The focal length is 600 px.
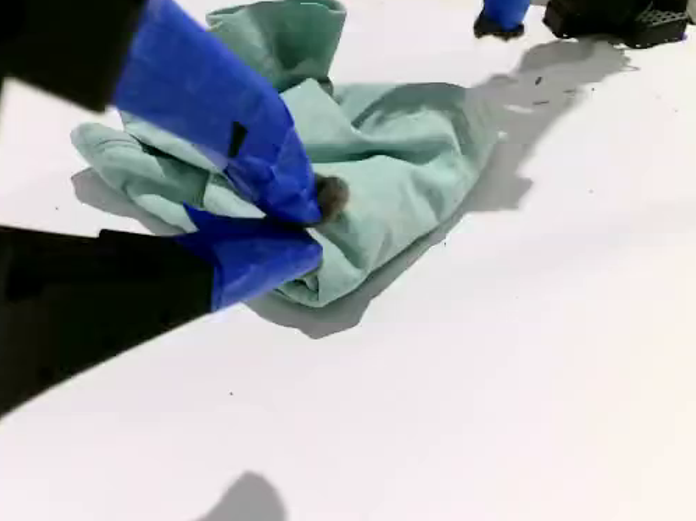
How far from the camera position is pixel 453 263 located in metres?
0.212

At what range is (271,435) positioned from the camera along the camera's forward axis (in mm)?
155

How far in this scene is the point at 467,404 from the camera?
163 mm

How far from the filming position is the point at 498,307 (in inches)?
7.61

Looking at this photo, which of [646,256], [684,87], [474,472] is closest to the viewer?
[474,472]

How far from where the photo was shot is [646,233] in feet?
0.745

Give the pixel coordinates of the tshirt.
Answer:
(410, 151)

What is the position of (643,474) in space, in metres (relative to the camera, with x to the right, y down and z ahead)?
(0.072, 0.057, 0.146)

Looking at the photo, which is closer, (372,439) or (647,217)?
(372,439)

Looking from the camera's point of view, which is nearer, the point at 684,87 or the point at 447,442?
the point at 447,442

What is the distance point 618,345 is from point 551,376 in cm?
2.7

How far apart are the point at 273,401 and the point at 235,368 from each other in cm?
1.7

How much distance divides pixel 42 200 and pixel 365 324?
14.3 centimetres

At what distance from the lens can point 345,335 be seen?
0.183m

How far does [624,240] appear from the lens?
0.224m

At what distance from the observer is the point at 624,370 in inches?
6.78

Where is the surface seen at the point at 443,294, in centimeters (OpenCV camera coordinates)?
(3.2, 1.2, 19.9)

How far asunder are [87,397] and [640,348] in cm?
15.9
